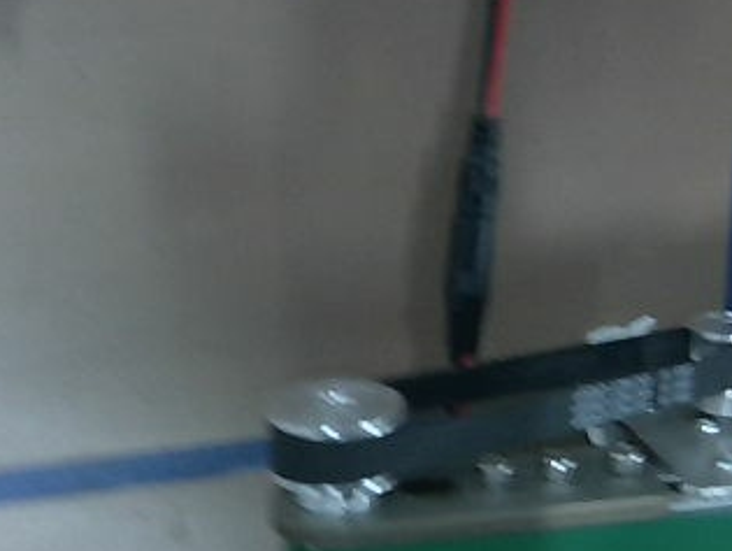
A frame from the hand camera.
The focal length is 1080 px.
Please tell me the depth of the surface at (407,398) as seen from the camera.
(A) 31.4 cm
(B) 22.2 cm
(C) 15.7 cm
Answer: (B)
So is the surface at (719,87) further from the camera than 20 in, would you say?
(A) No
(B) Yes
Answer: (A)
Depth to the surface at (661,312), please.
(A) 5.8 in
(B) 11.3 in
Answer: (B)
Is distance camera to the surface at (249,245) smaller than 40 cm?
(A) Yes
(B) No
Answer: (A)
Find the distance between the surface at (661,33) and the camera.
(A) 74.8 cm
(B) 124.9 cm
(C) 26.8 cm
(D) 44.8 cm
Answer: (C)
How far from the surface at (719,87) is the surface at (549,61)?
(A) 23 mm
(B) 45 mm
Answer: (B)
